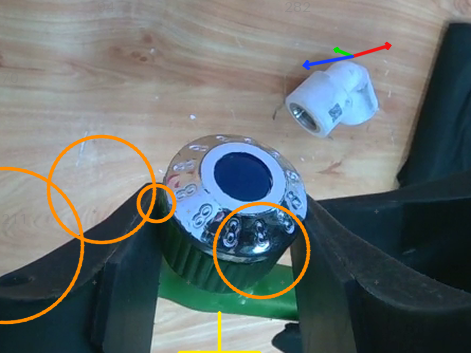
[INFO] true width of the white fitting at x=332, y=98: 4.0 cm
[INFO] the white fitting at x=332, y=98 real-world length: 5.8 cm
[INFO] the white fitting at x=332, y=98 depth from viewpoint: 29.9 cm
